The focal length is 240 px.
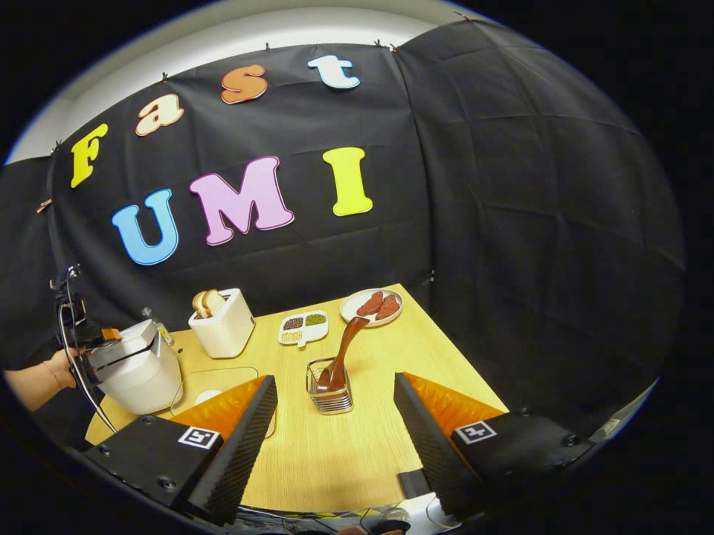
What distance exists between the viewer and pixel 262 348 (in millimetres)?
643

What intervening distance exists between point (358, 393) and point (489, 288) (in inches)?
27.09

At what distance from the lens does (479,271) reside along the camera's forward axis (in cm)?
87.0

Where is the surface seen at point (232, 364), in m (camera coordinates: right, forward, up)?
(-0.360, 0.577, -0.327)

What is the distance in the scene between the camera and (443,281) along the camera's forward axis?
107.6cm

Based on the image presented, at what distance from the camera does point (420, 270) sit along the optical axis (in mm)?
1086

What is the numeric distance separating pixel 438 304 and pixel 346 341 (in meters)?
0.839

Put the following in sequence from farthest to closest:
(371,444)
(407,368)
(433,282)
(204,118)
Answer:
(433,282), (204,118), (407,368), (371,444)

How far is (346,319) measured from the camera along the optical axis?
701 millimetres

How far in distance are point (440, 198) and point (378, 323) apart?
659mm

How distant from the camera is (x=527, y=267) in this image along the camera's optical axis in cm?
65.6

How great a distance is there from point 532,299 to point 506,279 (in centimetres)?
14.1

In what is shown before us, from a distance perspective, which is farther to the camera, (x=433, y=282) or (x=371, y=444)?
(x=433, y=282)

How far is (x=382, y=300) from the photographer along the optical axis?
2.572ft

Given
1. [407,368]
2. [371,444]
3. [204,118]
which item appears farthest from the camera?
[204,118]

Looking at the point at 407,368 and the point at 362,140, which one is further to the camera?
the point at 362,140

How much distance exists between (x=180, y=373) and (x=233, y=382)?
0.646ft

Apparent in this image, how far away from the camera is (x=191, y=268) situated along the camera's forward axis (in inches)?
31.57

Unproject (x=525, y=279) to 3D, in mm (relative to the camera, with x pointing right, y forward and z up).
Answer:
(589, 673, -40)

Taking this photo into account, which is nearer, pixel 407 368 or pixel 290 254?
pixel 407 368

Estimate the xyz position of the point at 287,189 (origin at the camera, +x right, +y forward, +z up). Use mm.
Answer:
(-255, 825, 335)

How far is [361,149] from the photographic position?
0.847m

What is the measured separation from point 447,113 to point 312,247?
2.789ft
